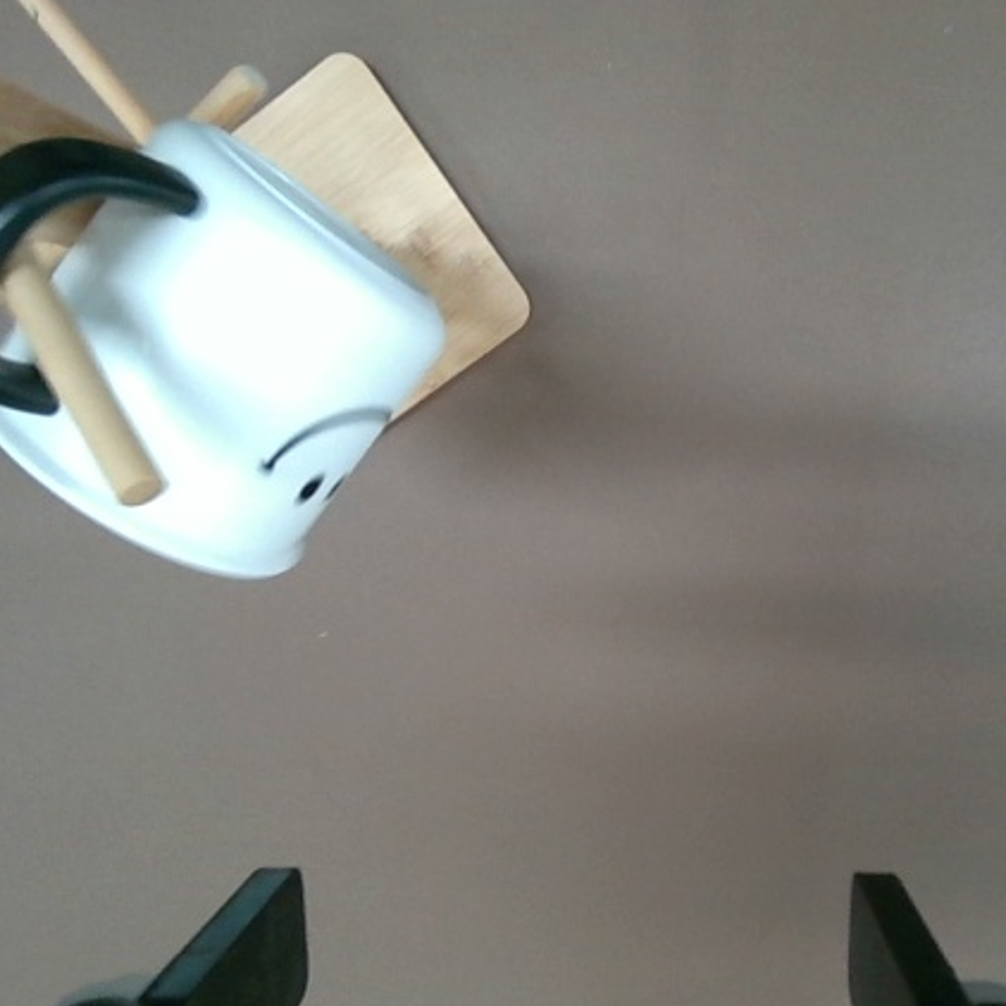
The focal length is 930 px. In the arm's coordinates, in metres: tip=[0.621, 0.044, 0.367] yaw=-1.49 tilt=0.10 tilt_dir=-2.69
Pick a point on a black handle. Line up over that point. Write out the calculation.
Black handle: at (27, 182)
Going straight down, the gripper lands at: (595, 565)
Offset right in the picture ≈ -0.109 m
Offset up in the picture ≈ 0.137 m
Picture right, in the arm's axes = (cos(yaw), sin(yaw)) = (cos(-1.49), sin(-1.49)) = (0.081, -0.997)
Picture up, in the arm's axes = (-sin(yaw), cos(yaw)) = (0.997, 0.081)
Move = offset right × picture right + offset up × picture up = -0.109 × (0.081, -0.997) + 0.137 × (0.997, 0.081) = (0.128, 0.120) m
Goal = tip + move = (0.621, 0.044) + (0.128, 0.120) = (0.749, 0.164) m
Length of the move = √(0.128² + 0.120²) = 0.175 m
Lined up already (within 0.02 m)? 0.175 ≥ 0.02, so no
